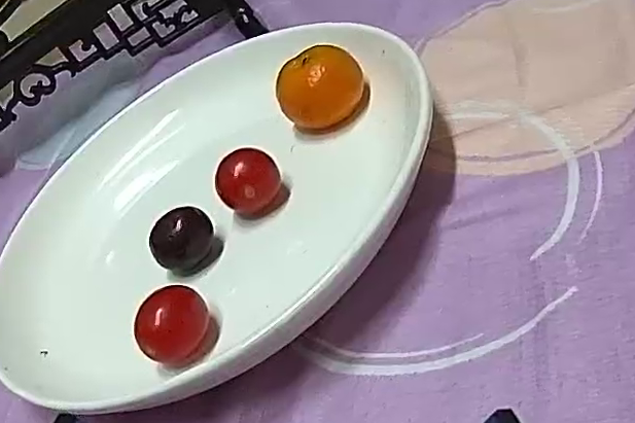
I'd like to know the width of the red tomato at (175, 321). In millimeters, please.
29 millimeters

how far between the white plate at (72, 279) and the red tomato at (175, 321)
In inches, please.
5.2 inches

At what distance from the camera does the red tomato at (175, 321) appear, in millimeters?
245 millimeters

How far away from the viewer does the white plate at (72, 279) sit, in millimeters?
349 millimeters

